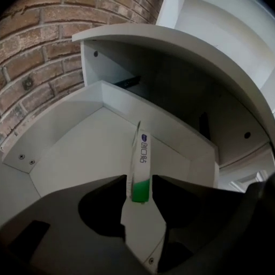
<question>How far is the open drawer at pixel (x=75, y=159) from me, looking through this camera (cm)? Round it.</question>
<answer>The open drawer at pixel (x=75, y=159) sits about 14 cm away.</answer>
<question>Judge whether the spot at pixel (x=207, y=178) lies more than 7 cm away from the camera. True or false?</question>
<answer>True.</answer>
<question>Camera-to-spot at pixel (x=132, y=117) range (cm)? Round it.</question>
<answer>Around 21 cm.</answer>
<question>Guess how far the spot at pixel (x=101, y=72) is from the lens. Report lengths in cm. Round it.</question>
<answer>It's 18 cm away.</answer>
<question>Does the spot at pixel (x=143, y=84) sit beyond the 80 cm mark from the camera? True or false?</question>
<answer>False.</answer>
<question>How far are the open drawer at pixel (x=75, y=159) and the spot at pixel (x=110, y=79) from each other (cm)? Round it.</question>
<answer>Best guess: 25 cm.</answer>
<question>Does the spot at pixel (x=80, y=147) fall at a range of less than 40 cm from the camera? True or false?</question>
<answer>True.</answer>
